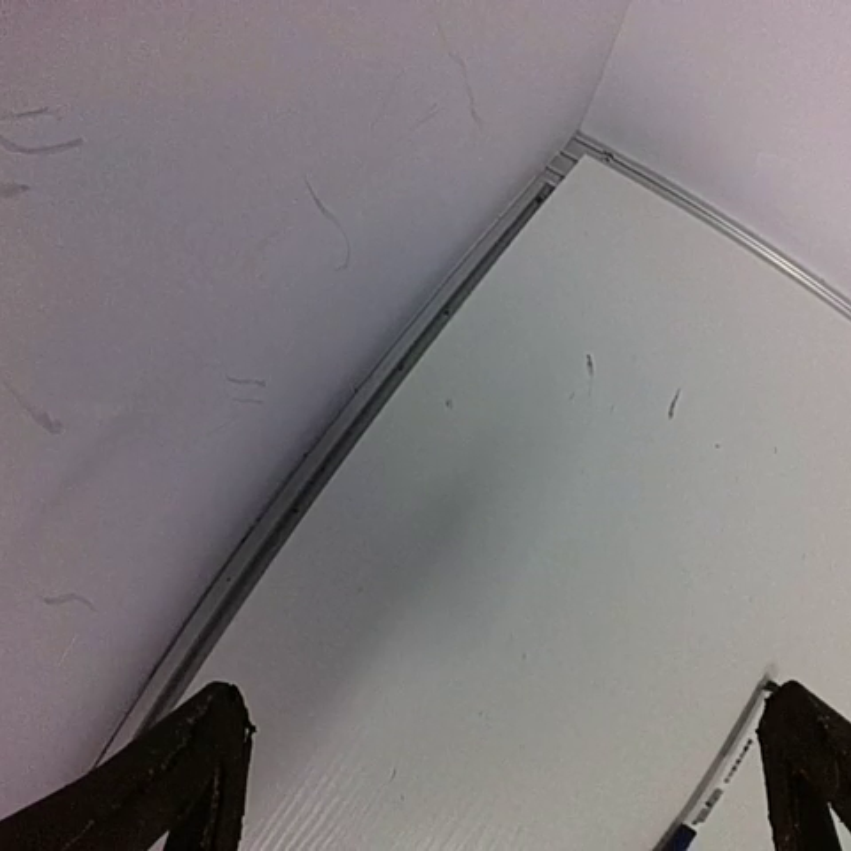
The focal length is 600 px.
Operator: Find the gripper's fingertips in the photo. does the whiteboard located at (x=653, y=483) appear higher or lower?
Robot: higher
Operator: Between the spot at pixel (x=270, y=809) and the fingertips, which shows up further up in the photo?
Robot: the fingertips
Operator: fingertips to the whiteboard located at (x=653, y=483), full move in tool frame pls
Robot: right: 88 millimetres, down: 109 millimetres, forward: 251 millimetres
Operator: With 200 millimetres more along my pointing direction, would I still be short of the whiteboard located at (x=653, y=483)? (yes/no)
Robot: yes
